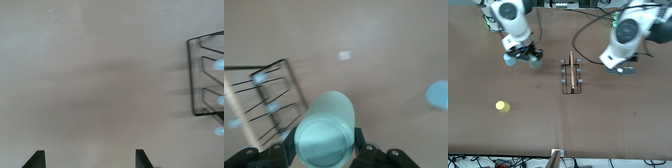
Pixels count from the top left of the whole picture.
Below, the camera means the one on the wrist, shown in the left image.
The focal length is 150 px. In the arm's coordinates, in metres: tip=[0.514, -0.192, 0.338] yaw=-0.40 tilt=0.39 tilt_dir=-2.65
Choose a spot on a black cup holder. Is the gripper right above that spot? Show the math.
Black cup holder: at (204, 77)
Spot straight below the gripper: (125, 73)
Offset right in the picture ≈ 0.220 m
Offset up in the picture ≈ -0.001 m
Picture right, in the arm's axes = (cos(yaw), sin(yaw)) = (cos(-0.40), sin(-0.40)) = (0.921, -0.389)
Picture up, in the arm's axes = (-sin(yaw), cos(yaw)) = (0.389, 0.921)
Move = offset right * picture right + offset up * picture up = 0.220 * (0.921, -0.389) + (-0.001) * (0.389, 0.921) = (0.202, -0.087) m
Target = tip + move = (0.514, -0.192) + (0.202, -0.087) = (0.716, -0.279) m
Distance to move = sqrt(0.202^2 + (-0.087)^2) = 0.220 m
Lined up (within 0.02 m)? 0.220 >= 0.02, so no
